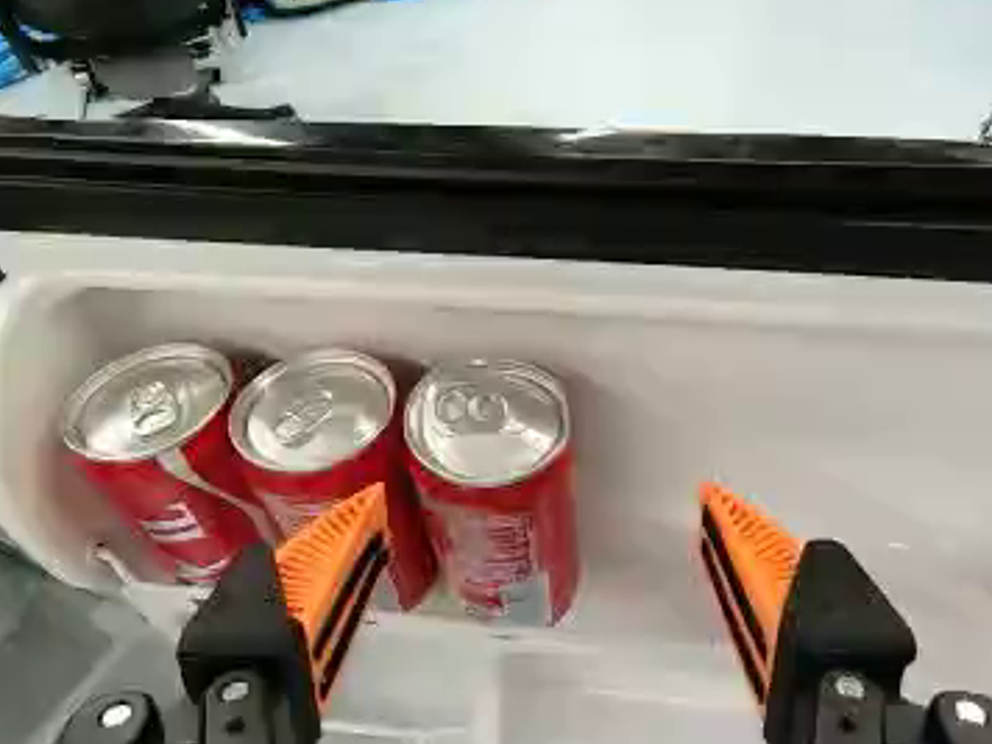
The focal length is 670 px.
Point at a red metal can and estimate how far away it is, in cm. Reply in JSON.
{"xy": [489, 422], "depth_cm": 20.8}
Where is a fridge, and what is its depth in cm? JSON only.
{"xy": [990, 366], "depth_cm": 20.4}
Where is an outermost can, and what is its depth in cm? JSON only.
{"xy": [149, 436], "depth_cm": 21.0}
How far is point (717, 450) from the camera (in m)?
0.245
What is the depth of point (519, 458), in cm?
20.0
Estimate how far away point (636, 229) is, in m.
0.190
